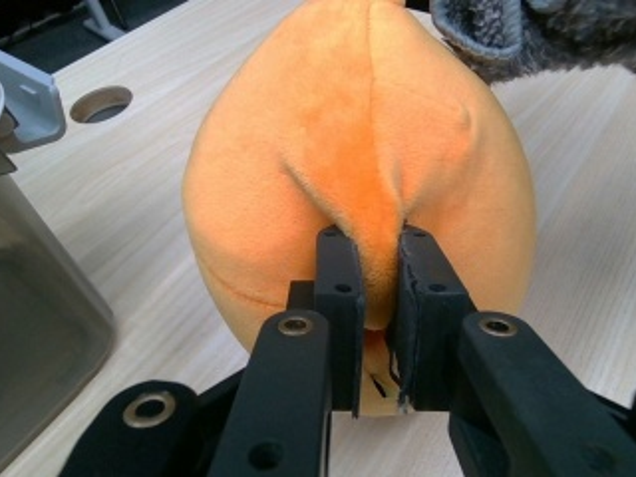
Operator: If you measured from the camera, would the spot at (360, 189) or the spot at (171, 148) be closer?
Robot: The spot at (360, 189)
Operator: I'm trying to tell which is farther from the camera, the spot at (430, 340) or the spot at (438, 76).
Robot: The spot at (438, 76)
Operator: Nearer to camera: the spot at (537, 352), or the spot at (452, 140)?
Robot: The spot at (537, 352)
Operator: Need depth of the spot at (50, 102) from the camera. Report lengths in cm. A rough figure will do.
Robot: Approximately 16 centimeters
